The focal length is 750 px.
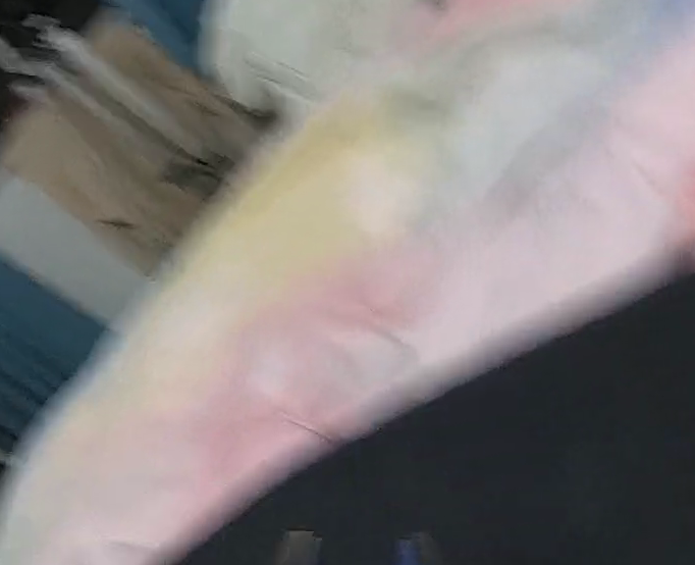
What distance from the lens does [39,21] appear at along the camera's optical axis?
51.82 inches

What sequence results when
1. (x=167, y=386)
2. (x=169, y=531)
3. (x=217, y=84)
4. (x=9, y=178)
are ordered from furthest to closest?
(x=9, y=178) → (x=217, y=84) → (x=167, y=386) → (x=169, y=531)

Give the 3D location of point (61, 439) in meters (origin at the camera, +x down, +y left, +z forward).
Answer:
(0.149, 0.283, 0.703)

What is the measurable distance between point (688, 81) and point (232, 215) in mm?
475

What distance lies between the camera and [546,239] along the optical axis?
0.332 metres

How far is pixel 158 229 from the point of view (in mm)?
1668

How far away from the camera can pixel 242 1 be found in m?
1.268

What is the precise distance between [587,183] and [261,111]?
3.219ft

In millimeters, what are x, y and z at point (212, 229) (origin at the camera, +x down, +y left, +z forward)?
(-51, 128, 720)

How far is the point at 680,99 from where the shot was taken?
299 millimetres

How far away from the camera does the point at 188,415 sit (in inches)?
21.75

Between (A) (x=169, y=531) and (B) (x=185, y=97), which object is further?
(B) (x=185, y=97)

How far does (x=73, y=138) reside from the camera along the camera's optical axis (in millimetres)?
1528

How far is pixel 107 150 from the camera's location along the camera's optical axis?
5.112 ft

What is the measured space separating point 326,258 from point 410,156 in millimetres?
96

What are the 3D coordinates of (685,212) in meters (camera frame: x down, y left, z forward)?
(-0.031, -0.137, 0.288)

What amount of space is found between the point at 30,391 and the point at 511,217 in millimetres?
1759

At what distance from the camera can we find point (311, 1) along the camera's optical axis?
119.6cm

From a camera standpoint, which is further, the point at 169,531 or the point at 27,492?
the point at 27,492

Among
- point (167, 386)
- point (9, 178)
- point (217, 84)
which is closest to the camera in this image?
point (167, 386)

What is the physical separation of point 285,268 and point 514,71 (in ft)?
0.762

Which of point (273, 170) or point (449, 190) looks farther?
point (273, 170)

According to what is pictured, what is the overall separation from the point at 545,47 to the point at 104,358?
521 mm
